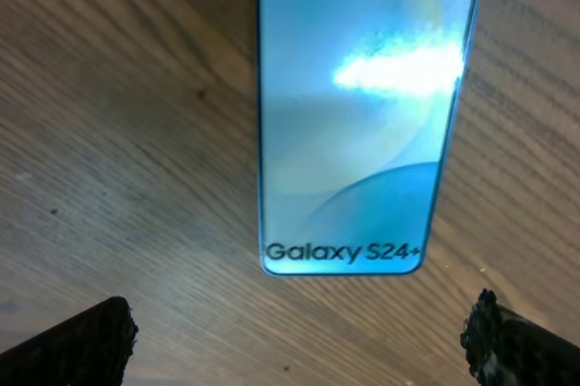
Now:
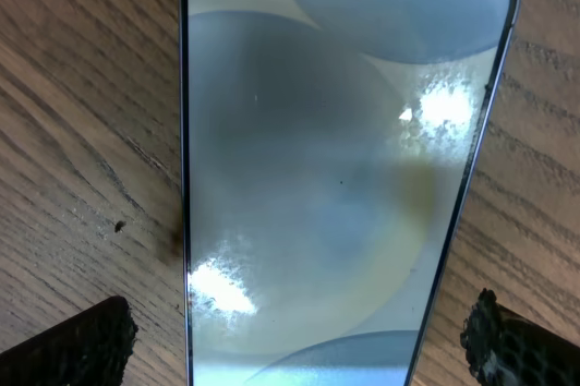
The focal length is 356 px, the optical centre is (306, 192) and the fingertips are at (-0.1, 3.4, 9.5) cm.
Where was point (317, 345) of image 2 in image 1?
[359, 181]
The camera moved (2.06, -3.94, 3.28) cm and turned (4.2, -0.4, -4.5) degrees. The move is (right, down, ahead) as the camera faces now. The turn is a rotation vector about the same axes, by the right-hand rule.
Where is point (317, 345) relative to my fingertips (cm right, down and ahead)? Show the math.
Same point in image 1: (359, 181)
Lens distortion: small
With the camera's turn undone = (359, 181) rotated by (-4.2, 0.4, 4.5) degrees = (361, 211)
Disparity in y = 211 - 345 = -134 px
Pixels from centre = 211 - 192 = 19 px
Depth = (focal length × move down - pixels from centre × move ahead) / disparity = (356 × (-3.94) - 19 × 3.28) / (-134) = (-1402.64 - 62.32) / (-134) = -1464.96 / (-134) = 10.9 cm
Right of the camera = (x - centre x) × depth / focal length = (317 - 306) × 10.9 / 356 = 0.3 cm
Down from the camera = (y - centre y) × depth / focal length = (345 - 192) × 10.9 / 356 = 4.7 cm
From the fingertips = (right, down, depth) - fingertips = (0.3, 4.7, 10.9) - (-0.1, 3.4, 9.5) = (0.4, 1.3, 1.4) cm
Between the fingers? maybe
